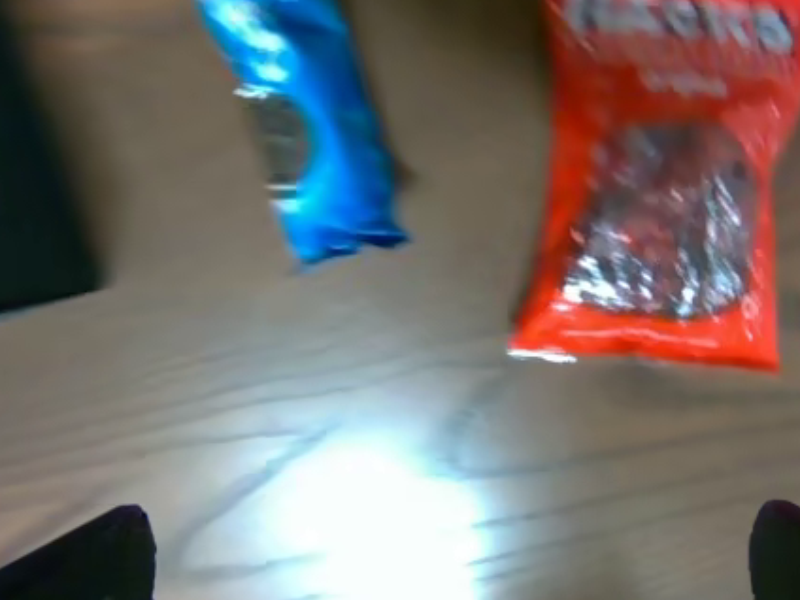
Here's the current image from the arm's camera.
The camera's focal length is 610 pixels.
Question: If the gripper swept sideways toward the blue Oreo pack, which of its sides, left or right, would the gripper reach last, as seen from the camera?
Answer: left

Question: Would nudging the camera leftward bring the red berry bag at (683, 66) closer to the middle of the view?
Answer: no

